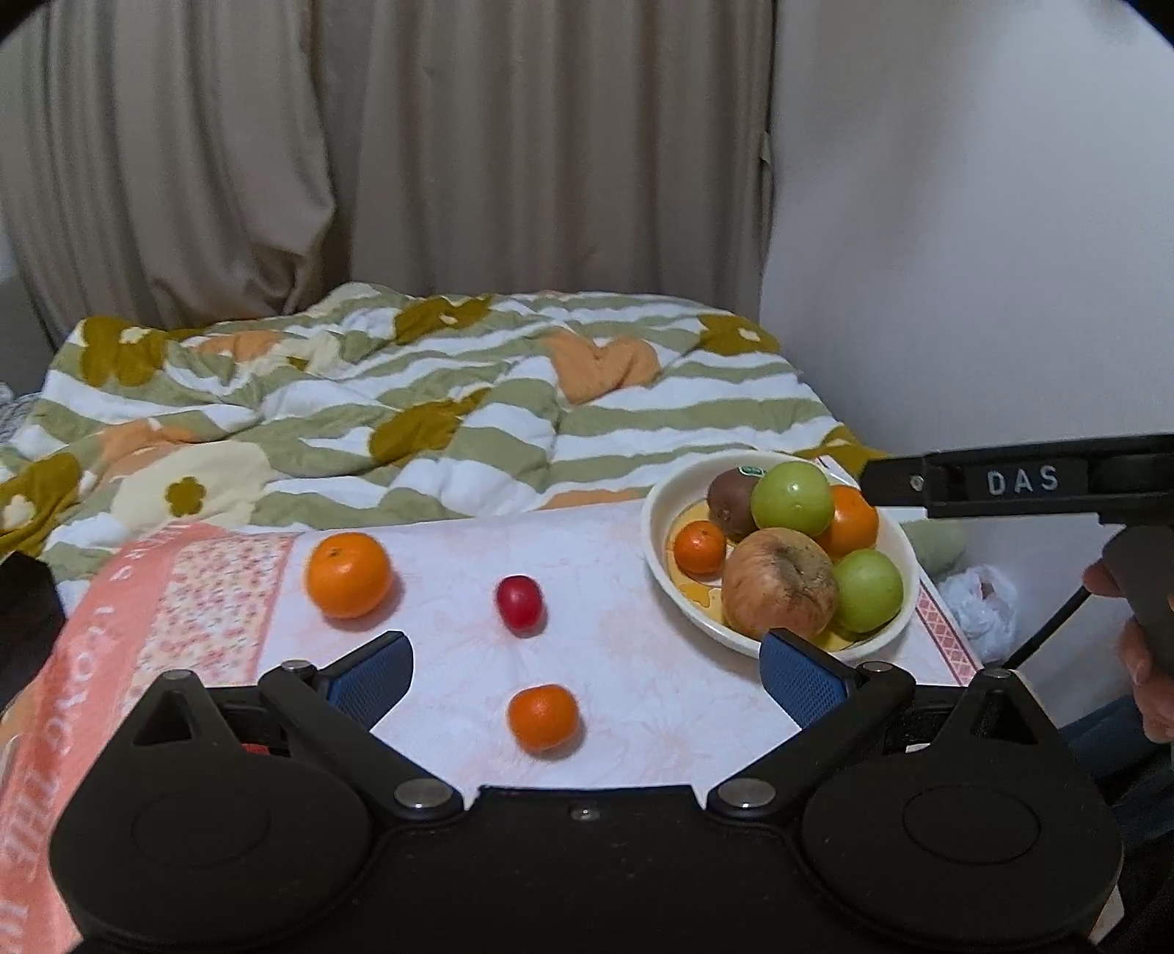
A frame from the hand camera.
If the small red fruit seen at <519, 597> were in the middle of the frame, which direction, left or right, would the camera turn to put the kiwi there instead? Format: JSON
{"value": "right"}

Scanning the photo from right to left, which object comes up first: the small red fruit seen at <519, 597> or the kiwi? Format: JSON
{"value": "the kiwi"}

